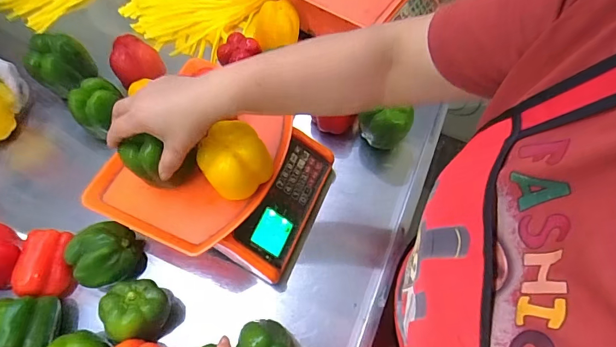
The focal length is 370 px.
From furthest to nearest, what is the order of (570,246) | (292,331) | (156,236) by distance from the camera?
1. (292,331)
2. (156,236)
3. (570,246)

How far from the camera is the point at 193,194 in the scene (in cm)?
50.9

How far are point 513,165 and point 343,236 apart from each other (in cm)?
62.4

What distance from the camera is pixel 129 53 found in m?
0.66

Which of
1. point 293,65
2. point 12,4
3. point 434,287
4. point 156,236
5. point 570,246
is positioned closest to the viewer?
point 570,246

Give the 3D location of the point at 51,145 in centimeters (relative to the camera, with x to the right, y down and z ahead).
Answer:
(-52.3, -5.7, 75.6)

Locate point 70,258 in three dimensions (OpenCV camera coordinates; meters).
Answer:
(-0.335, 0.120, 0.523)

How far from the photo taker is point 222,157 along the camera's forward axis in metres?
0.44

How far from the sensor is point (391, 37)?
376 millimetres

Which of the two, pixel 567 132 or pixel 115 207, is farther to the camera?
pixel 115 207

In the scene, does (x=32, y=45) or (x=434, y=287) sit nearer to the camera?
(x=434, y=287)

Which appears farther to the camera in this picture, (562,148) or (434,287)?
(434,287)

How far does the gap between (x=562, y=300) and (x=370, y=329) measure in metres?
0.36

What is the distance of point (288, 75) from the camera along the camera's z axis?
1.267ft

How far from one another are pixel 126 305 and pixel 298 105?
343 mm

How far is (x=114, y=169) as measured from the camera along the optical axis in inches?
20.53

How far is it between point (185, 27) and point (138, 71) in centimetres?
19.1

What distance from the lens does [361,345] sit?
1.753ft

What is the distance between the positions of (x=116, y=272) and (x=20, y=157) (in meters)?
0.37

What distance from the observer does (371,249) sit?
881 millimetres

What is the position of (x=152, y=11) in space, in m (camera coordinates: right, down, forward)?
(-0.347, -0.361, 0.825)

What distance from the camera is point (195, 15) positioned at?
812 millimetres

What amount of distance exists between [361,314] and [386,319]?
0.04 meters
